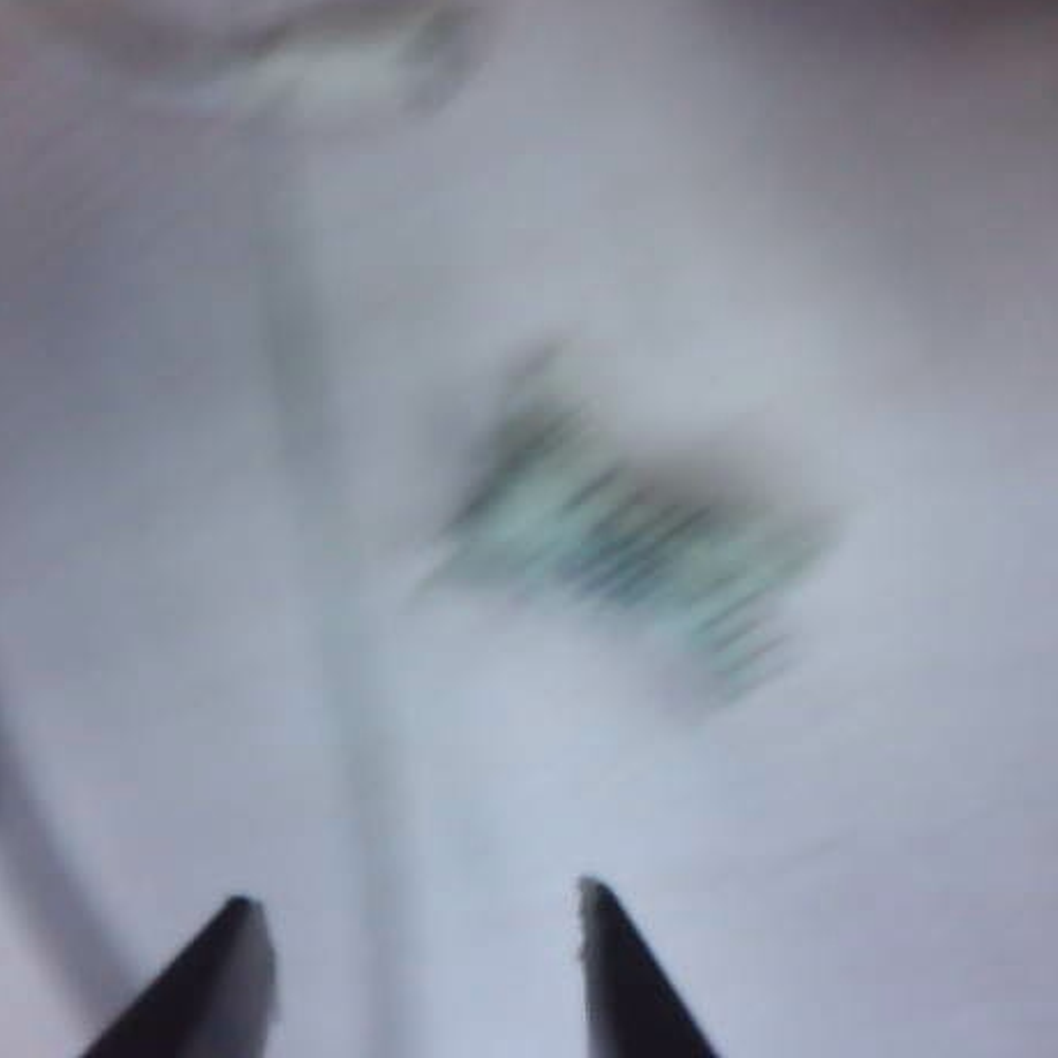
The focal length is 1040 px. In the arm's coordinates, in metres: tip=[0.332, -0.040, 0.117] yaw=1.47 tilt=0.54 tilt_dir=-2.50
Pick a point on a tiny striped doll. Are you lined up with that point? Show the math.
Tiny striped doll: at (628, 552)
Spot straight below the gripper: (670, 681)
Offset right in the picture ≈ -0.008 m
Offset up in the picture ≈ 0.021 m
Picture right, in the arm's axes = (cos(yaw), sin(yaw)) = (cos(1.47), sin(1.47)) = (0.101, 0.995)
Picture up, in the arm's axes = (-sin(yaw), cos(yaw)) = (-0.995, 0.101)
Move = offset right * picture right + offset up * picture up = -0.008 * (0.101, 0.995) + 0.021 * (-0.995, 0.101) = (-0.022, -0.006) m
New position = tip + move = (0.332, -0.040) + (-0.022, -0.006) = (0.310, -0.046) m
Length of the move = sqrt((-0.022)^2 + (-0.006)^2) = 0.023 m
Lined up (within 0.02 m)? 0.023 >= 0.02, so no
